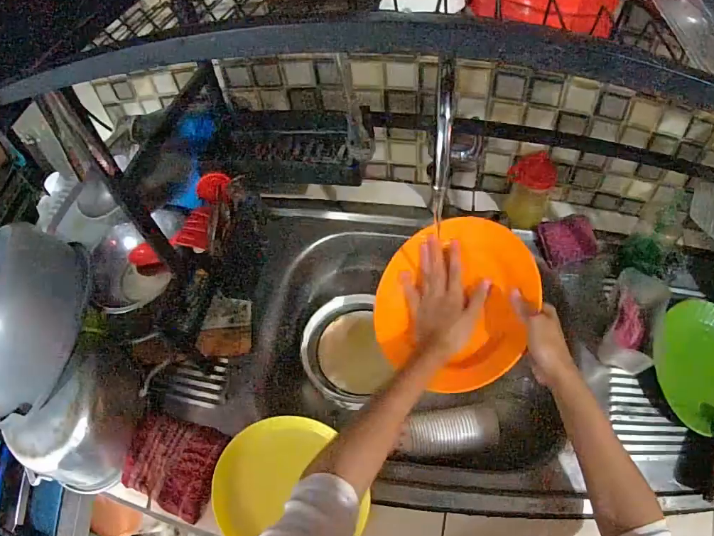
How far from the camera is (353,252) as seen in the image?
804mm

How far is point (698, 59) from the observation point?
0.161 metres

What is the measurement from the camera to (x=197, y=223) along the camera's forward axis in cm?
48.8

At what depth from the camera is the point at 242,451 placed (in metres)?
0.458

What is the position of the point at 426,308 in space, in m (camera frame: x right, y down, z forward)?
(0.088, 0.050, 0.543)

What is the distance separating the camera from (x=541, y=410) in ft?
1.924

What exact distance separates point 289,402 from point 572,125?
582mm

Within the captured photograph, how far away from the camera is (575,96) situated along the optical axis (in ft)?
1.719

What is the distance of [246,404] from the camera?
1.934 ft

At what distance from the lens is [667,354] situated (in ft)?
1.652

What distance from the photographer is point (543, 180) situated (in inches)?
25.99

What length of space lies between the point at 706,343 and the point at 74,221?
104.6 centimetres

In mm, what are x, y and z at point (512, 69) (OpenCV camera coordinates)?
(203, -272, 521)

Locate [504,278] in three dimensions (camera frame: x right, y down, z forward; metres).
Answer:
(0.176, 0.011, 0.502)

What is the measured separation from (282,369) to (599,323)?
490mm
